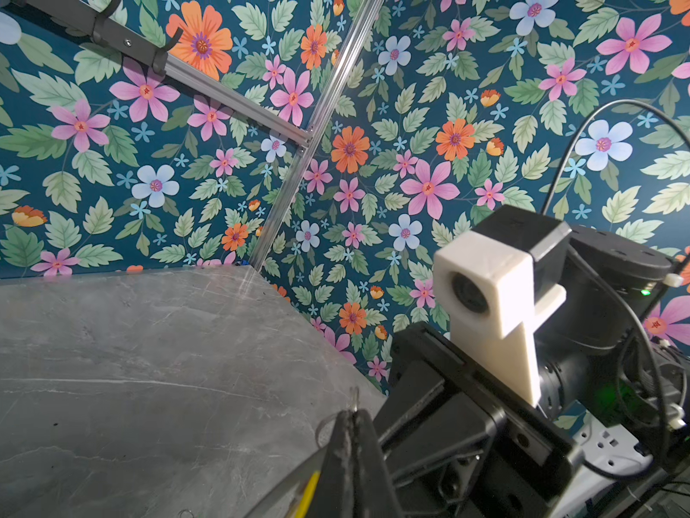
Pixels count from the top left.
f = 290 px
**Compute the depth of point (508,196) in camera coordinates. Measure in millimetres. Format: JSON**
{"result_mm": 623}

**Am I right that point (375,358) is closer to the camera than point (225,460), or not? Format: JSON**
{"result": false}

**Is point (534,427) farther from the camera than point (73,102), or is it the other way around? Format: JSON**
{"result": "point (73,102)"}

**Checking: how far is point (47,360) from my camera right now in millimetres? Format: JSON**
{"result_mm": 410}

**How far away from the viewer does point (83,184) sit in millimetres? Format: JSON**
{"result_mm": 515}

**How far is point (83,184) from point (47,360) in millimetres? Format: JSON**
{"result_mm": 274}

